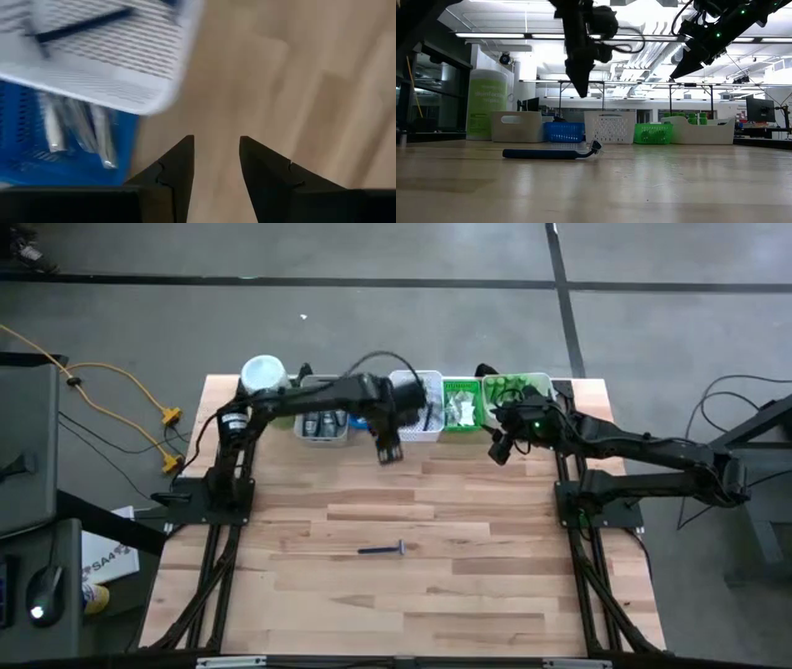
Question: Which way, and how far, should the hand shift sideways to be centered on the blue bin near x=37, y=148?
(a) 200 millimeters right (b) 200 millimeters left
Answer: b

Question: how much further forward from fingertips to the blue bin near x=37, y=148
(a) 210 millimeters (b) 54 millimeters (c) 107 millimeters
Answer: c

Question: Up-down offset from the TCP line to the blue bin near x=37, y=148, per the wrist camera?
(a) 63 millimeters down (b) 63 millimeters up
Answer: a

